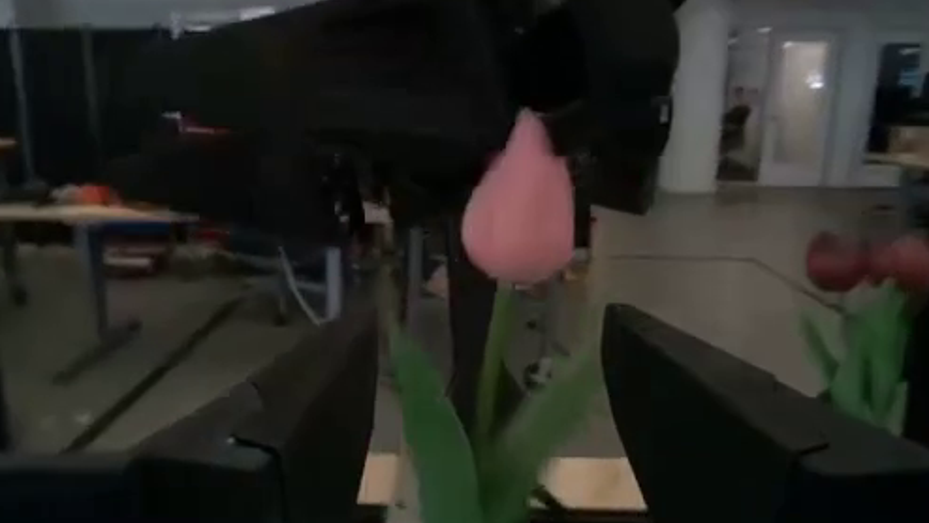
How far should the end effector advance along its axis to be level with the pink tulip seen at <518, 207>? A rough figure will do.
4 cm

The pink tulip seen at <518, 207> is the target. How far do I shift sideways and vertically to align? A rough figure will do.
right: 1 cm; up: 1 cm

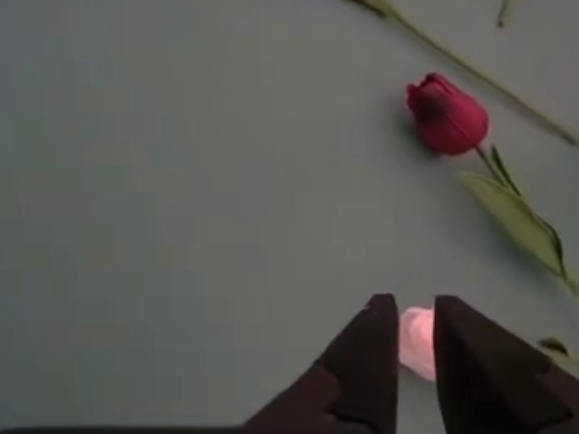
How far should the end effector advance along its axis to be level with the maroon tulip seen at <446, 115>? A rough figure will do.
17 cm

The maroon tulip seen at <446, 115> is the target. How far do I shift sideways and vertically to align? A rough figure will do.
right: 3 cm; up: 2 cm

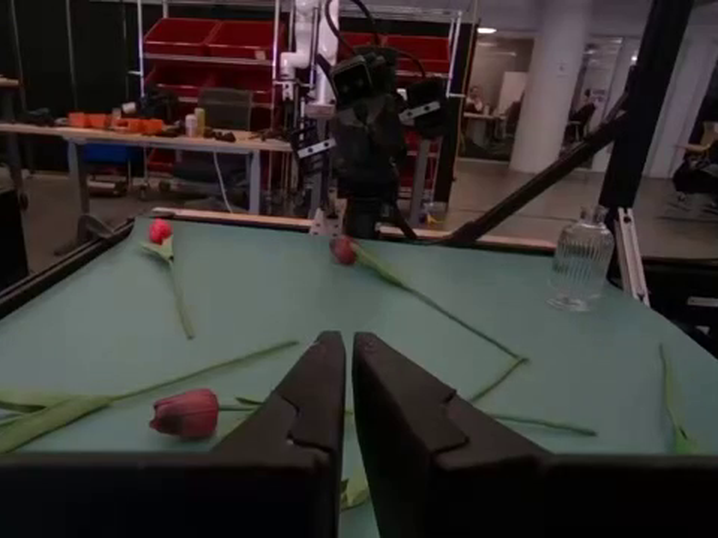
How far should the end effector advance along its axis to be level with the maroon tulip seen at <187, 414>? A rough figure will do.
18 cm

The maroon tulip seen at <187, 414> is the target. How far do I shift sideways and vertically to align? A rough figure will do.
left: 9 cm; down: 15 cm

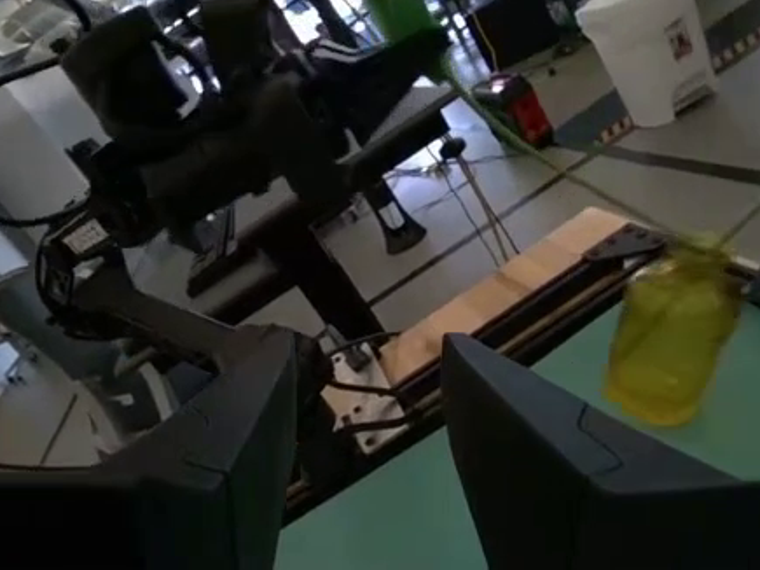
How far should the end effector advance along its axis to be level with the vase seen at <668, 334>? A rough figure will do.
23 cm

